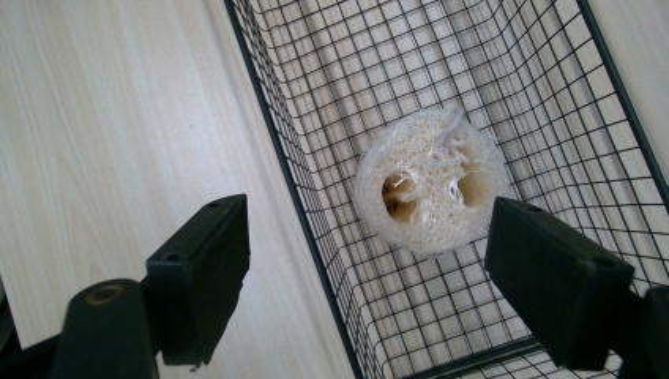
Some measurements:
Work out which of the loofah sponge and the basket is closer to the camera. -> the loofah sponge
Give your best guess for how wide the loofah sponge is. Use meters. -> 0.062 m
What distance is there between the loofah sponge seen at x=431, y=179 and the basket seen at x=355, y=62 in meters? -> 0.122 m
